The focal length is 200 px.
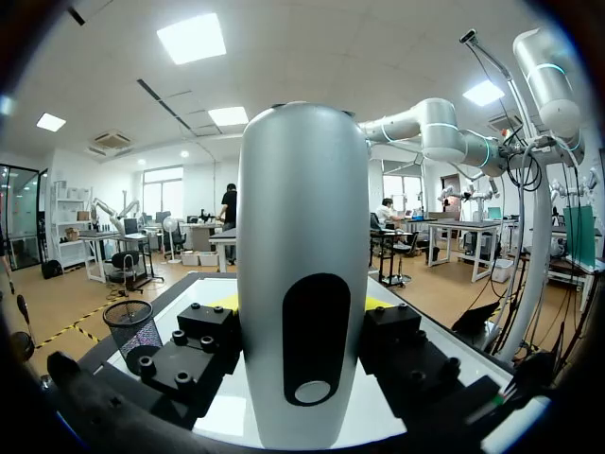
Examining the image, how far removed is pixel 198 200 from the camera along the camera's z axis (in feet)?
16.16

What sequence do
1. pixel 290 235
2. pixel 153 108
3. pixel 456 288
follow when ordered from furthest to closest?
pixel 153 108 > pixel 456 288 > pixel 290 235

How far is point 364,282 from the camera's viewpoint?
7.9 cm

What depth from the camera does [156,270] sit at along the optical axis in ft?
9.43

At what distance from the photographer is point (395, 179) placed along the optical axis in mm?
4747

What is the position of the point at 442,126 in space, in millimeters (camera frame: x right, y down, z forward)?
(383, -257, 397)

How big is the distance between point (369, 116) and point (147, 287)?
176.79 inches

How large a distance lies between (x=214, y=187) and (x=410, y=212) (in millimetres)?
5012

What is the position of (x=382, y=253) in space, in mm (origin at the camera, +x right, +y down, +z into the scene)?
(1051, 429, 2437)

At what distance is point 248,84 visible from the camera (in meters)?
2.06

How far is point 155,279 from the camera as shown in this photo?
2450 millimetres

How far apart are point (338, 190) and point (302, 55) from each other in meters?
2.30

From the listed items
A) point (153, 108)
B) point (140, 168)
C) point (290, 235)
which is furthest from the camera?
point (140, 168)

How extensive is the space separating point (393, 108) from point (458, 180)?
3.77 metres

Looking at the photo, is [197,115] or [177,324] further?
[197,115]

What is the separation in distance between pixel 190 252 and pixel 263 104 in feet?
10.28

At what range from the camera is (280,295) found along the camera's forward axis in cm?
6.8

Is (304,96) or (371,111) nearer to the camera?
(304,96)

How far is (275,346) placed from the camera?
67 mm

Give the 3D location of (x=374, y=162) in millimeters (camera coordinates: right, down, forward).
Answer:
(1892, -1522, 4785)

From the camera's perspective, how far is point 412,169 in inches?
187.43

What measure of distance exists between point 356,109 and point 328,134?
11.135ft

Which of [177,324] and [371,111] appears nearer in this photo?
[177,324]
